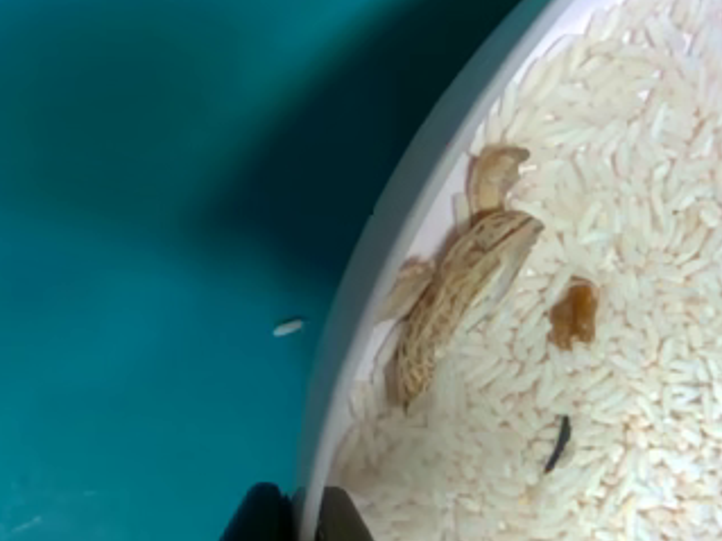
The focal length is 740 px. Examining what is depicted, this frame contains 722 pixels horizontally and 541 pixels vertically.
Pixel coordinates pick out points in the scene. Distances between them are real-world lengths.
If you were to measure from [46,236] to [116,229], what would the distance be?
13mm

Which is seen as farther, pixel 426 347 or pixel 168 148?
pixel 168 148

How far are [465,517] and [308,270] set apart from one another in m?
0.055

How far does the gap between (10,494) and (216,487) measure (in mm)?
42

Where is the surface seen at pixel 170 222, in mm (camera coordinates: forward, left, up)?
(140, 37, 9)

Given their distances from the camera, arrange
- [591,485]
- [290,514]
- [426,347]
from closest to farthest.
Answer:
[290,514]
[426,347]
[591,485]

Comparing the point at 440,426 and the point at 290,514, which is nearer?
the point at 290,514

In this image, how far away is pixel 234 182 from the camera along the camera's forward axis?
5.55 inches

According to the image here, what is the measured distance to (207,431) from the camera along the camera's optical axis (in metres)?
0.150

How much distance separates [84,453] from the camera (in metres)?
0.145

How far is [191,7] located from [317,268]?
55 mm

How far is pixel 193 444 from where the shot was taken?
0.150m

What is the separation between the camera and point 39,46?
128mm

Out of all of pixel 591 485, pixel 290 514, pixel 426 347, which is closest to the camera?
pixel 290 514

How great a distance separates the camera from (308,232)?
146 millimetres

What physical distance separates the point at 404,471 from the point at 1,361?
0.081m

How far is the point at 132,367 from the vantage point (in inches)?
5.67

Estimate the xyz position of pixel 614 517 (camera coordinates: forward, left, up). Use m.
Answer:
(0.137, -0.045, -0.044)

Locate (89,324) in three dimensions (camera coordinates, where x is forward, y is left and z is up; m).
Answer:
(0.140, 0.053, -0.011)

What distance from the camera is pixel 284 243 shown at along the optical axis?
14.6cm

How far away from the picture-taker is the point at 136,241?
0.139m

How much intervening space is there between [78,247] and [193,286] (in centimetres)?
2.3

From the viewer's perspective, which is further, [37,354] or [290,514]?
[37,354]
